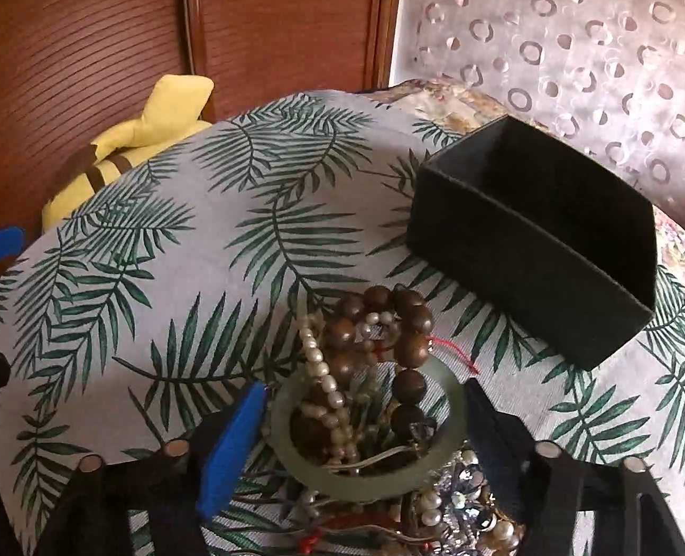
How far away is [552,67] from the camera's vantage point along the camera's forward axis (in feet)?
4.08

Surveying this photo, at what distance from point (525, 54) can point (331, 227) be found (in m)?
1.97

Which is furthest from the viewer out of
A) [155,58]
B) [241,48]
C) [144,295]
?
[241,48]

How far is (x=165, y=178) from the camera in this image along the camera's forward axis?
0.24 meters

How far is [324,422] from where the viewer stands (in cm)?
10.5

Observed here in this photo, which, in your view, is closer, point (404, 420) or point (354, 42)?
point (404, 420)

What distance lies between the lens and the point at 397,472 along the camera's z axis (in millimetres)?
84

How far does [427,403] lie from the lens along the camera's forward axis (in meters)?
0.13

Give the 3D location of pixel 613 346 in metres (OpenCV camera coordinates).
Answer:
(0.125, 0.029, 0.109)

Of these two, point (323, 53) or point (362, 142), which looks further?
point (323, 53)

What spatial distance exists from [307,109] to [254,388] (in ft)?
1.01

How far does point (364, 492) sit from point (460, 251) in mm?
117

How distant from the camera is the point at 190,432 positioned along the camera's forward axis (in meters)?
0.12

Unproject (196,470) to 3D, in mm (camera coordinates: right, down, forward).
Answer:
(-38, 47, 66)

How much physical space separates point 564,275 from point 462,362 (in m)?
0.06

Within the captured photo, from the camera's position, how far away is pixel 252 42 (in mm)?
703

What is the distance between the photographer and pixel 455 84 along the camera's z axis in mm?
1132

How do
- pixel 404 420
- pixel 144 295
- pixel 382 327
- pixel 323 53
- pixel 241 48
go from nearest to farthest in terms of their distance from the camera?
1. pixel 404 420
2. pixel 382 327
3. pixel 144 295
4. pixel 241 48
5. pixel 323 53

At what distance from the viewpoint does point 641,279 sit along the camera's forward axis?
12.5 cm

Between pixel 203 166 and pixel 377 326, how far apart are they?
0.21 meters

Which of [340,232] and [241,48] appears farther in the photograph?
[241,48]

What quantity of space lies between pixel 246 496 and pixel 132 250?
0.17 m

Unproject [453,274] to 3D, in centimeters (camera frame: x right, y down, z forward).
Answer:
(5.9, -0.2, 16.6)
